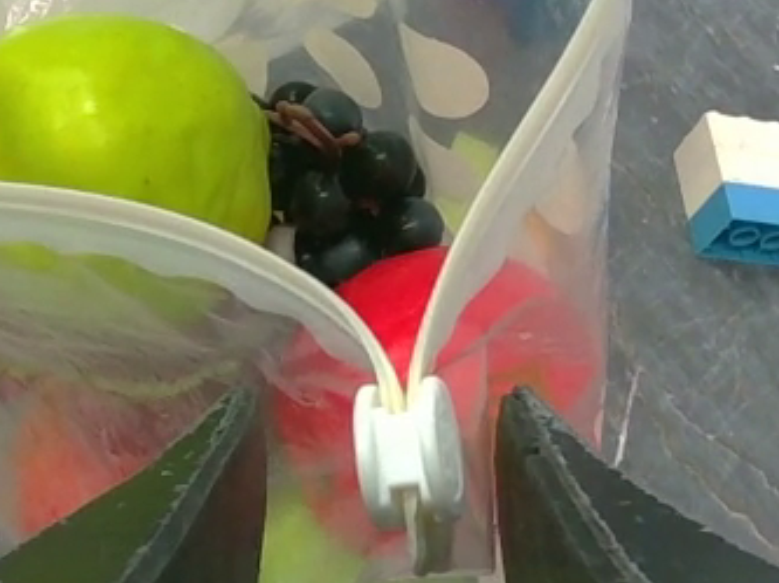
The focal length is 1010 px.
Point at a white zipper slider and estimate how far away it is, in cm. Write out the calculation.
Location: (405, 441)
Endpoints: (358, 484), (463, 471)
Size in the image = sqrt((463 - 358)^2 + (484 - 471)^2) = 106 px
Physical size: about 1.3 cm
Depth = focal length * physical size / size in the image = 1010 * 1.3 / 106 = 12.4 cm
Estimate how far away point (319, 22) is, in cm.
24.7
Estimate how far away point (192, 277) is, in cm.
13.3
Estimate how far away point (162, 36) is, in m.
0.205
